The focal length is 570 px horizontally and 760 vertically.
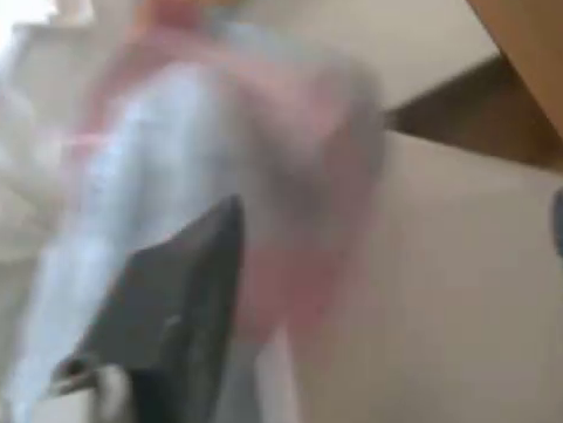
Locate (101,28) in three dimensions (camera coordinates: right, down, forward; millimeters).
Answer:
(-212, -163, 707)

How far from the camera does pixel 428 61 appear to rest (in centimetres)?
42.9

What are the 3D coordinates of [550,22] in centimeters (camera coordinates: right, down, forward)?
(21.2, -11.2, 42.6)

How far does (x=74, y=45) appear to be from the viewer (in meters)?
0.692

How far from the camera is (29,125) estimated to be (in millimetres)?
657

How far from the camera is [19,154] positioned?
0.644 metres

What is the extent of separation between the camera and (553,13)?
43.4cm

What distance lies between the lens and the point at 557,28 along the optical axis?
434 millimetres

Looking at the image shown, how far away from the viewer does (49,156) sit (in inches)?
25.85

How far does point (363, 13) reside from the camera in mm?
418

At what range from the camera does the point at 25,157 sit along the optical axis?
2.118 feet

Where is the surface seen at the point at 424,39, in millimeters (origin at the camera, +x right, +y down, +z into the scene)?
(107, -97, 416)
